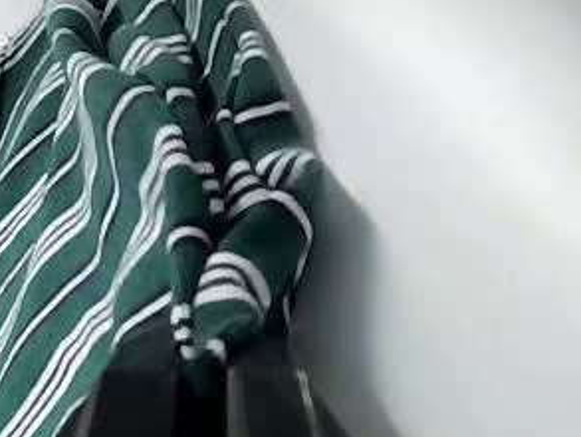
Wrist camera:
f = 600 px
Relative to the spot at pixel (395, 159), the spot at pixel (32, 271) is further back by 4.4cm.
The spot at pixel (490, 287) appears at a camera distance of 9.7cm.
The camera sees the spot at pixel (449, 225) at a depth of 10.4cm.
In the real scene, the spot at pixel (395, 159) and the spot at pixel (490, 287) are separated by 3.0cm, point to point.
